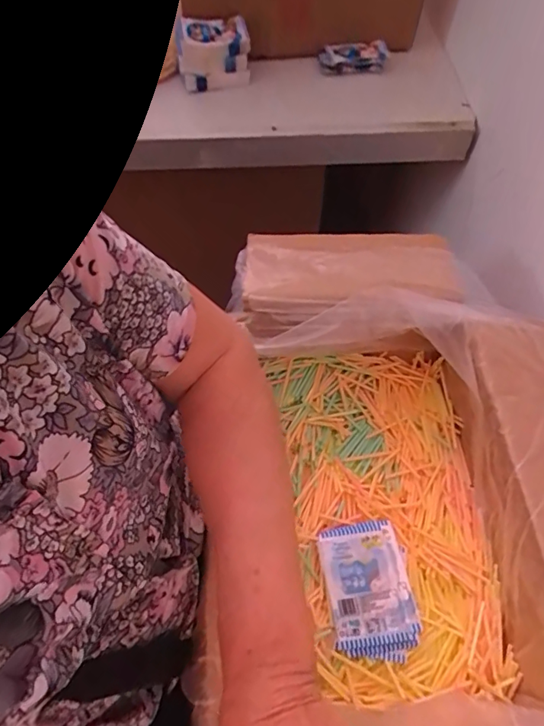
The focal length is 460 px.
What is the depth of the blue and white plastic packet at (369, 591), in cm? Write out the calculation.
Opposite edges: (358, 522), (383, 660)
True size ≈ 13.9 cm
Size in the image = √((383 - 358)² + (660 - 522)²) = 140 px
Depth = focal length × true size / size in the image = 460 × 13.9 / 140 = 45.7 cm
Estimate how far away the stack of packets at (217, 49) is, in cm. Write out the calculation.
Opposite edges: (205, 19), (205, 91)
True size ≈ 11.0 cm
Size in the image = 91 - 19 = 72 px
Depth = focal length × true size / size in the image = 460 × 11.0 / 72 = 70.3 cm
